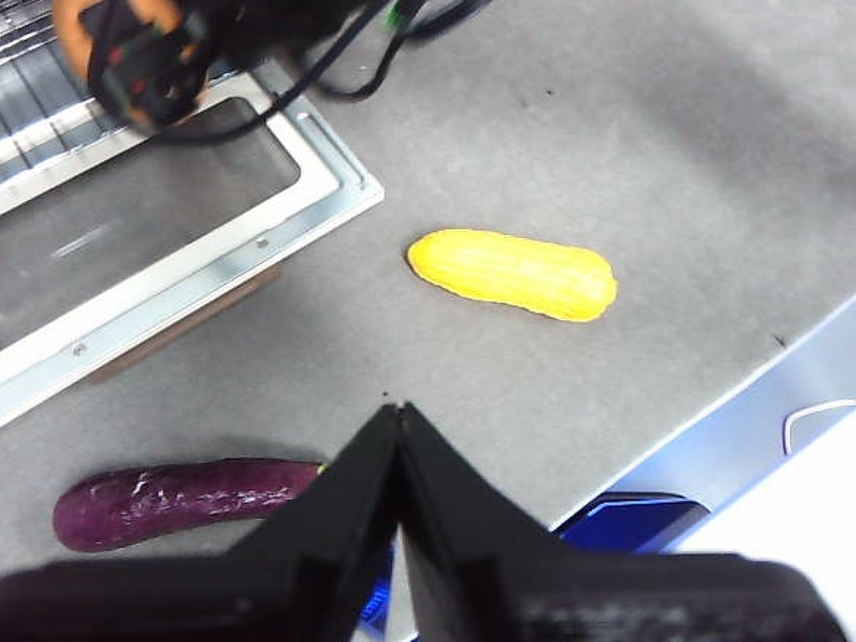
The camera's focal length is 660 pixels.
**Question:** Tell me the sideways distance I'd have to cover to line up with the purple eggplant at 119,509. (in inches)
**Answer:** 5.9 left

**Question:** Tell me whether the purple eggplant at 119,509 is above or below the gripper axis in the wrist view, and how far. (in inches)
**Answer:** 6.6 down

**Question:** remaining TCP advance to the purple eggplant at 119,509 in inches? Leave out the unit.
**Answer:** 7.6

